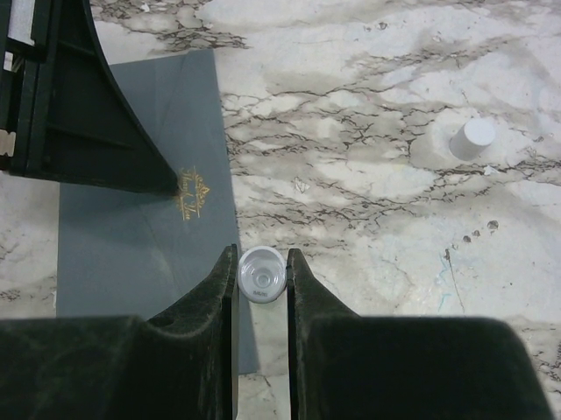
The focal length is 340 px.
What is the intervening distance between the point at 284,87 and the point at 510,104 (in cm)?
15.9

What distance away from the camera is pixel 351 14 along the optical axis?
264mm

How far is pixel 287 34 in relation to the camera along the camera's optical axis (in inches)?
10.19

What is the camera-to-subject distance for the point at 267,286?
12.1 centimetres

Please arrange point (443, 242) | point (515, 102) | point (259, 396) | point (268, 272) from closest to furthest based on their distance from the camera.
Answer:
point (268, 272) → point (259, 396) → point (443, 242) → point (515, 102)

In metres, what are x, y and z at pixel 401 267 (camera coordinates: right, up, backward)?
(0.071, -0.033, -0.205)

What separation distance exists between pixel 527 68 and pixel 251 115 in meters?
0.204

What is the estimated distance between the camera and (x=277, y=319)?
19.6 centimetres

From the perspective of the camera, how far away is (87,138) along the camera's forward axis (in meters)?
0.167

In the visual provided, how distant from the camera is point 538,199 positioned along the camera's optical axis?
0.216 meters

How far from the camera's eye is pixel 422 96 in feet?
0.790

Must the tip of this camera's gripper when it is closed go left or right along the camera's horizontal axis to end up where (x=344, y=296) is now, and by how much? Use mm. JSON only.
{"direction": "right", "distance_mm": 42}

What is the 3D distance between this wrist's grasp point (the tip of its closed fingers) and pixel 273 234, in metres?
0.063

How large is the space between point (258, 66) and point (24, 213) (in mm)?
186

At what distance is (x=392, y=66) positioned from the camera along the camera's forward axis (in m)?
0.249

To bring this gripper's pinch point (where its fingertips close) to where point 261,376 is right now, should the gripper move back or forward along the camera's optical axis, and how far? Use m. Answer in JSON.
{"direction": "forward", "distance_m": 0.039}

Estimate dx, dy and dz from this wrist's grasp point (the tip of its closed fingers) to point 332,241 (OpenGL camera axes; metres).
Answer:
(0.036, 0.002, -0.061)

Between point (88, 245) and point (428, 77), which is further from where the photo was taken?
point (428, 77)

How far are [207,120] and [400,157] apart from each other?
133 millimetres

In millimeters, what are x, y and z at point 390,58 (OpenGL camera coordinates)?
(79, 114, -251)

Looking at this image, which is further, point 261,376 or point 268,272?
point 261,376

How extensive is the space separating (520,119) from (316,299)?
0.229 metres

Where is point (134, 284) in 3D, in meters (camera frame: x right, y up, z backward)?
(-0.088, -0.043, -0.202)

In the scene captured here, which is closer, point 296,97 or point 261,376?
point 261,376

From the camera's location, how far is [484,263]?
205 millimetres

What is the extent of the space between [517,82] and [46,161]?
298mm

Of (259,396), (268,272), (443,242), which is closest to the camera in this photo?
(268,272)
